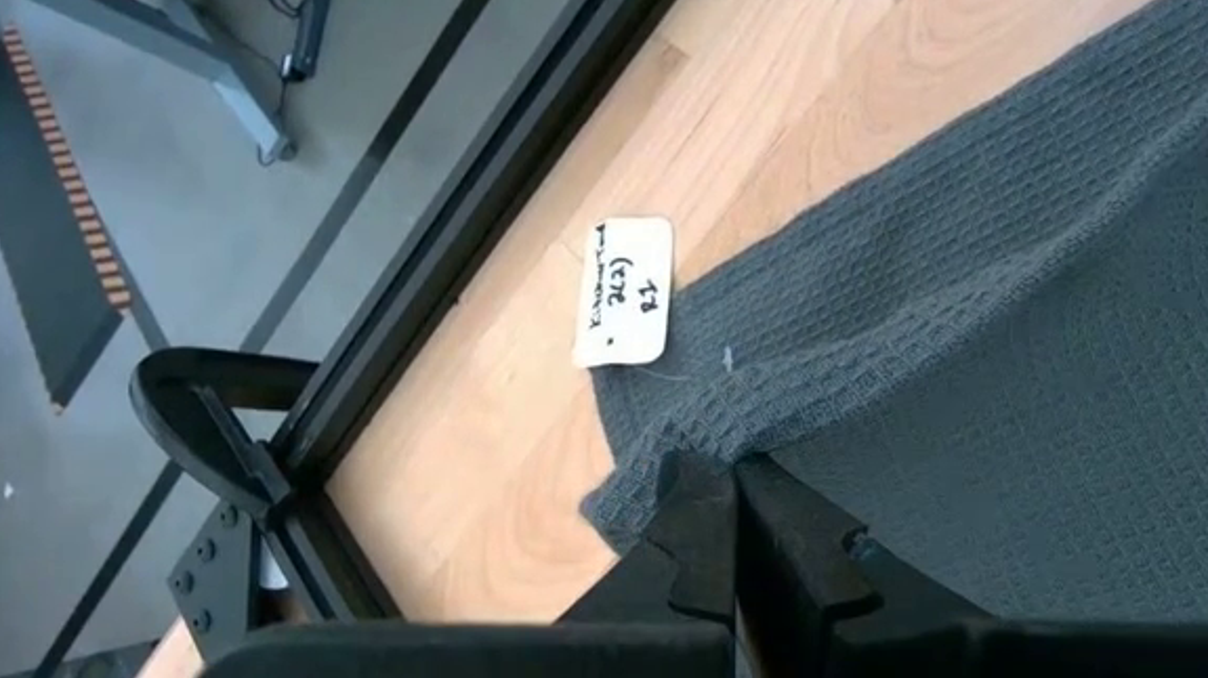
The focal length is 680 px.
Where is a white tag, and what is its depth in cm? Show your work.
Location: (622, 294)
Edges: (619, 364), (631, 216)
Span in pixels = √((631 - 619)² + (364 - 216)²) = 148 px
Physical span ≈ 5.1 cm
Distance = focal length × physical span / span in pixels = 680 × 5.1 / 148 = 23.4 cm
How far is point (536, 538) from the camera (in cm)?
23.4
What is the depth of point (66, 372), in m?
2.141
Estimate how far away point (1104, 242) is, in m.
0.161
